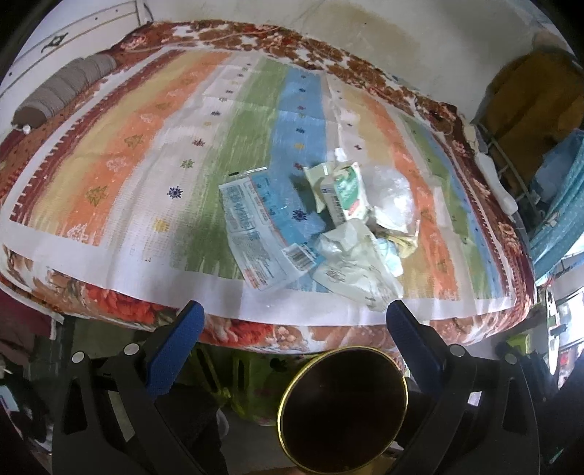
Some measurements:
Q: What's the distance from my viewpoint to the surface at x=242, y=95?
1. 679 mm
2. 213 mm
3. 313 mm
4. 461 mm
A: 4
Q: What's the distance from my viewpoint to the bed near x=127, y=164?
1. 275 mm
2. 1442 mm
3. 830 mm
4. 478 mm
A: 1
Q: What's the distance from my viewpoint to the surface at x=166, y=322?
1. 108 mm
2. 229 mm
A: 2
Q: What's the distance from my viewpoint to the surface at x=209, y=293?
1. 49 mm
2. 142 mm
3. 242 mm
4. 83 mm
A: 3
Q: What's the distance from my viewpoint to the surface at x=281, y=252?
1. 297 mm
2. 560 mm
A: 1
Q: What's the distance from my viewpoint to the surface at x=359, y=203?
1. 323 mm
2. 463 mm
3. 664 mm
4. 952 mm
A: 1
Q: Is the surface at x=340, y=332 out past 100 mm from the camera?
1. Yes
2. No
A: 1
